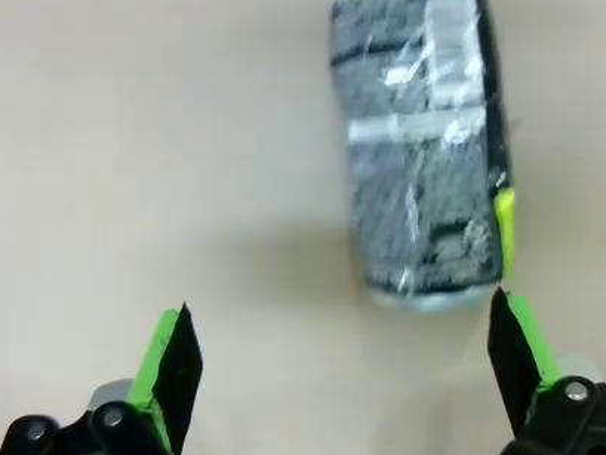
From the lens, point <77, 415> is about 26.5 cm away.
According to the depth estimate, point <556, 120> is 19.3 cm from the camera.
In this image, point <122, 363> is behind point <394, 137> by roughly 8.4 cm.
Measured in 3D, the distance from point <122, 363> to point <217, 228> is 8.8 cm.
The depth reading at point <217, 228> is 22.6 cm.
